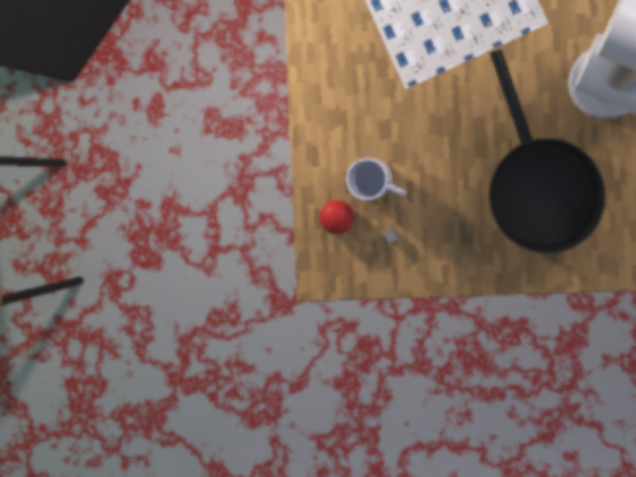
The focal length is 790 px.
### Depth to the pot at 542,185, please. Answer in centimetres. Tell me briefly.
In camera coordinates, the pot at 542,185 has a depth of 144cm.

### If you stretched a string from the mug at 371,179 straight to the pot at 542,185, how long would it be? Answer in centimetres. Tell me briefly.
The estimated distance from the pot at 542,185 to the mug at 371,179 is 32cm.

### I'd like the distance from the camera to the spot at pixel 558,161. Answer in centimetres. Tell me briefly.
The camera is separated from the spot at pixel 558,161 by 143cm.

